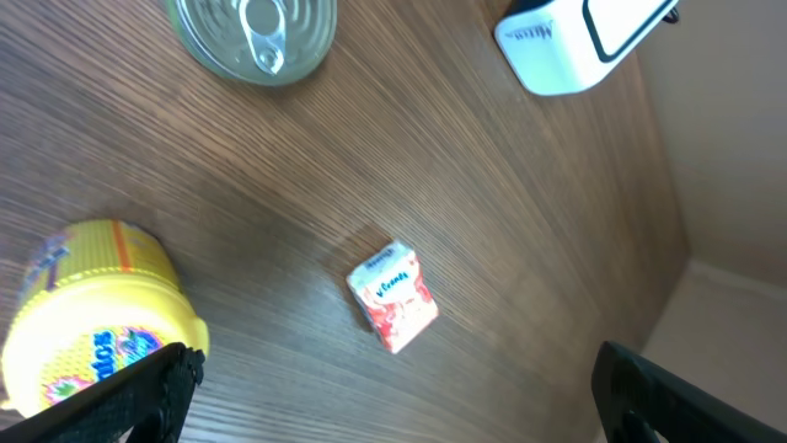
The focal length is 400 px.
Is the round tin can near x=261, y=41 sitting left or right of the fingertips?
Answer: My answer: left.
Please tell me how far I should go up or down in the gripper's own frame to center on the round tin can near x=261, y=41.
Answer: It's 6.7 cm up.
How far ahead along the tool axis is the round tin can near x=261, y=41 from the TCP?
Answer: It's 13.6 cm.
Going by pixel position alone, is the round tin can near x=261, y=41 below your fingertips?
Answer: No.
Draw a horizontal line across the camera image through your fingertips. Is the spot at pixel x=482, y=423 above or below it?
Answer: In the camera image, the spot at pixel x=482, y=423 is below the fingertips.
